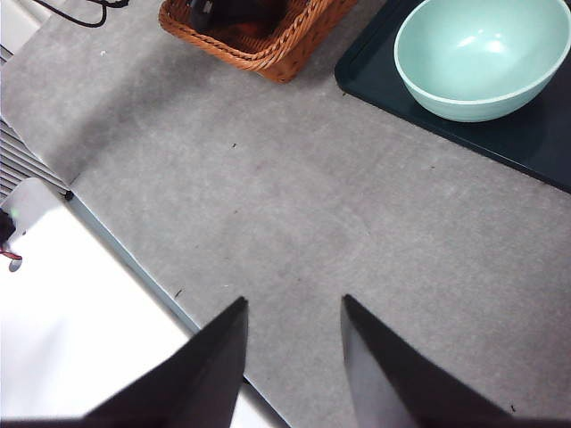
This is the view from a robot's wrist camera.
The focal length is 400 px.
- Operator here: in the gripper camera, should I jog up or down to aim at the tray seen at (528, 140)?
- up
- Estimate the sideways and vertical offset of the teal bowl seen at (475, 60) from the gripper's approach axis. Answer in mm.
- right 158 mm, up 69 mm
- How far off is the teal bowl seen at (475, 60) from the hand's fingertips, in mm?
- 321 mm
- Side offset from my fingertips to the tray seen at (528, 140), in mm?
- right 181 mm
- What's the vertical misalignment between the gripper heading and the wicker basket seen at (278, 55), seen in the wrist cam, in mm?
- up 73 mm
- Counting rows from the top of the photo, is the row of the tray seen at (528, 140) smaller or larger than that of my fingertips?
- smaller
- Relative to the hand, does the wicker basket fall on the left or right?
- left
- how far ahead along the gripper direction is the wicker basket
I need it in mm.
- 282 mm
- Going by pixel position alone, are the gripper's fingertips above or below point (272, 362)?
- above
